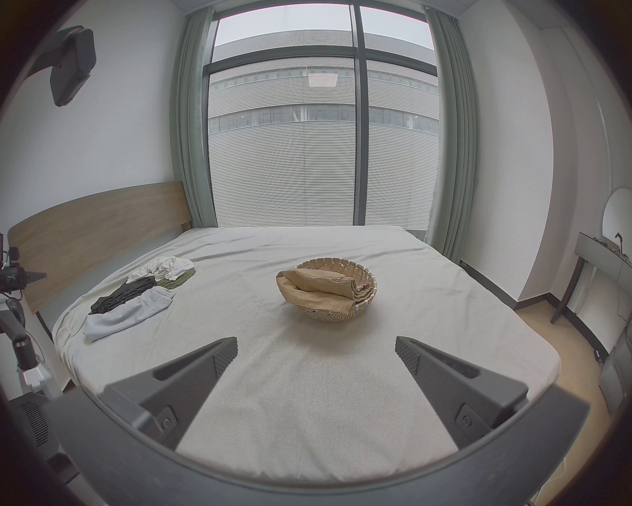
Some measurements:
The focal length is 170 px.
From the lens, pixel x=413, y=367 is about 7.1 cm away.
From the look of it, pixel x=403, y=277 is 65.2 cm from the camera.
The depth of pixel x=399, y=201 is 136.9 cm.
From the lens, pixel x=196, y=260 is about 80.8 cm away.
Seen from the camera, pixel x=384, y=121 lies at a depth of 111.7 cm.
In camera coordinates, pixel x=439, y=305 has a depth of 47.7 cm.
